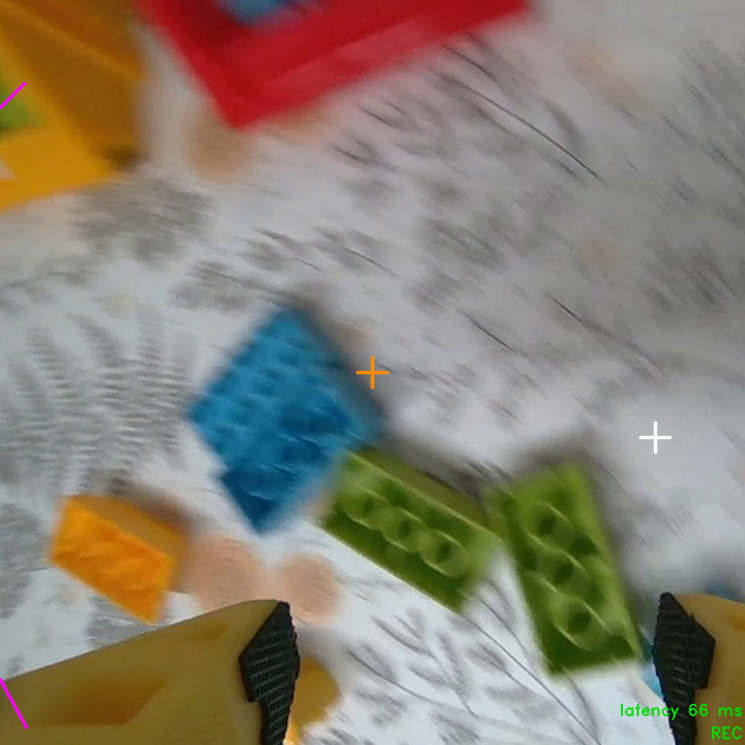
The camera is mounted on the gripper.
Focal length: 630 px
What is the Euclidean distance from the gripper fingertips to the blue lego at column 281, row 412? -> 164 millimeters
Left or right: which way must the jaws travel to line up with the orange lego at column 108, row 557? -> left
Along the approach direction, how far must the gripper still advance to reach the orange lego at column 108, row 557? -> 144 millimeters
